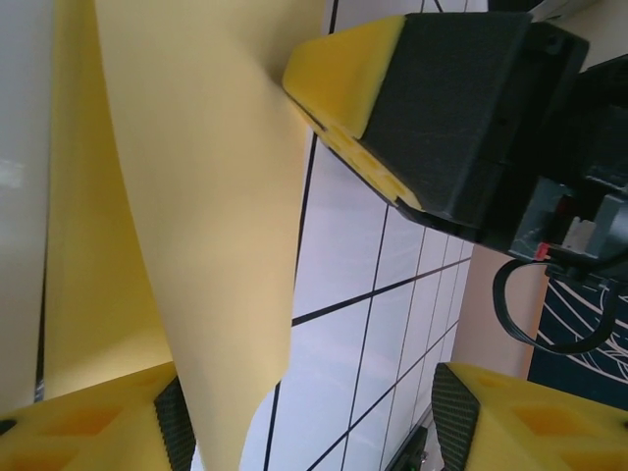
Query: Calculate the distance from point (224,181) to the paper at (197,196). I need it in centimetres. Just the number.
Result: 1.2
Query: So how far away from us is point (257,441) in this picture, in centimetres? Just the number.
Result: 17.3
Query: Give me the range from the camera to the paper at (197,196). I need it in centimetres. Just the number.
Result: 11.1
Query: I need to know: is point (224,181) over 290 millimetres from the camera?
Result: No
